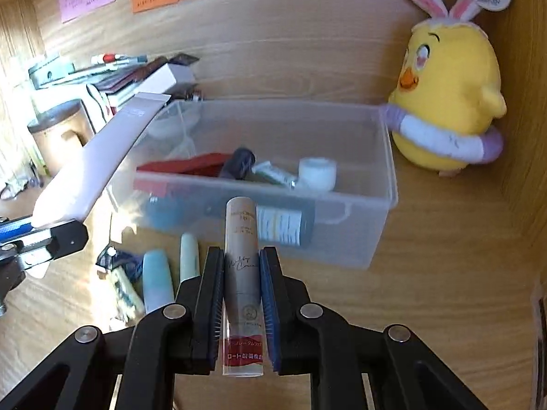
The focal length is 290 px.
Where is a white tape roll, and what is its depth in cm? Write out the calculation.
Pixel: (318, 173)
Endpoints: (298, 172), (336, 175)
Size in the image = √((336 - 298)² + (175 - 172)²) = 38 px
Physical size ≈ 3.7 cm
Distance = focal length · physical size / size in the image = 290 · 3.7 / 38 = 28.2 cm
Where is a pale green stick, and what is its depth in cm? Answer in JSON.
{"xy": [189, 254], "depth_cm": 23.3}
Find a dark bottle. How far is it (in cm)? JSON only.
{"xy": [281, 222], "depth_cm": 20.7}
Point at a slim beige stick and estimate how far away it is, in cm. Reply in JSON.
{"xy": [241, 231], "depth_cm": 12.6}
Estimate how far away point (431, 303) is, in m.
0.166
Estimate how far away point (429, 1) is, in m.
0.232
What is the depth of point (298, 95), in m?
0.413
